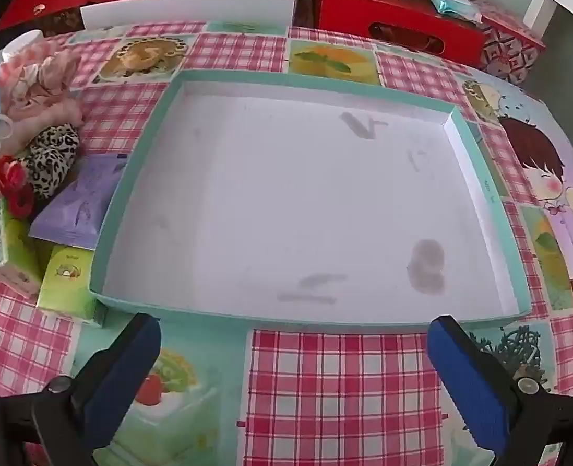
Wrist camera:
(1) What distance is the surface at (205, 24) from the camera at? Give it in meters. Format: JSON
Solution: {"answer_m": 0.392}
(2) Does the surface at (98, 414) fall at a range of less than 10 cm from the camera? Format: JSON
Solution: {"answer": true}
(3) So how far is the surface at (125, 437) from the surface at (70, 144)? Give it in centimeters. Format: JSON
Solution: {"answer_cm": 23.3}
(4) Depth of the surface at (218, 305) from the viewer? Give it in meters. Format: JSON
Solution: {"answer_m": 0.195}
